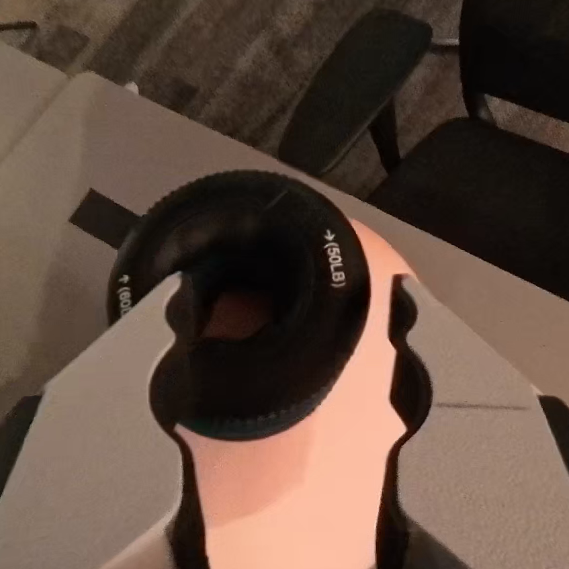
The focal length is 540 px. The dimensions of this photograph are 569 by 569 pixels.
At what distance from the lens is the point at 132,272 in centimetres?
15.6

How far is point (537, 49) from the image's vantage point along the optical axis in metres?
0.741

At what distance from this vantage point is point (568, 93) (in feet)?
2.529

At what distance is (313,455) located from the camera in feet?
0.676

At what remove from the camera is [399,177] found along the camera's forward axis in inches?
33.64

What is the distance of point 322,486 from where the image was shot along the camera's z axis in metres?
0.212

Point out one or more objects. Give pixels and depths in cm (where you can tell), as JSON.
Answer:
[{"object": "black ring-shaped dial", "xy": [249, 296]}, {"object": "table", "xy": [556, 380]}, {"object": "pink handle", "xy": [291, 485], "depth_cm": 20.6}]
